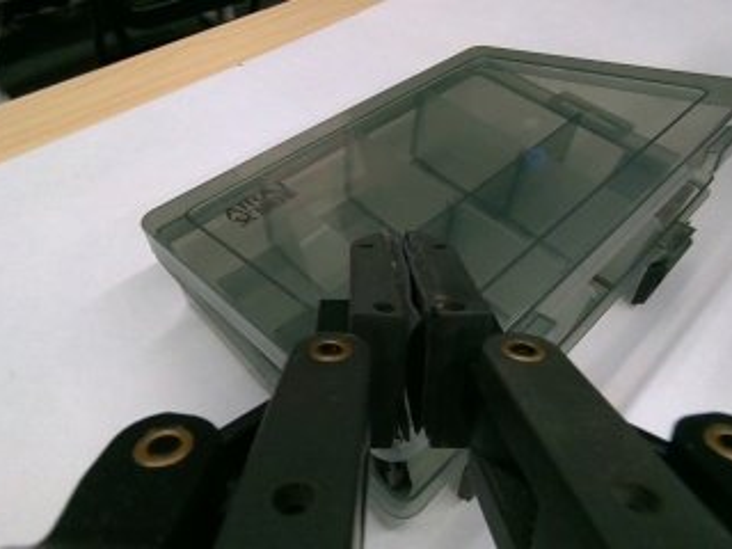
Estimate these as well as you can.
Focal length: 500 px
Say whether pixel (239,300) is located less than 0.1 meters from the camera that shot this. Nope
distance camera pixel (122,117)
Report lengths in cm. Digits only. 29.9
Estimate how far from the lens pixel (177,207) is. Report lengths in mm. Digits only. 188
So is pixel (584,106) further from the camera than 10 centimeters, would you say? Yep
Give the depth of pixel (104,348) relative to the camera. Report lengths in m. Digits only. 0.200
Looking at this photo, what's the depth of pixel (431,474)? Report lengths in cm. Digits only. 12.0
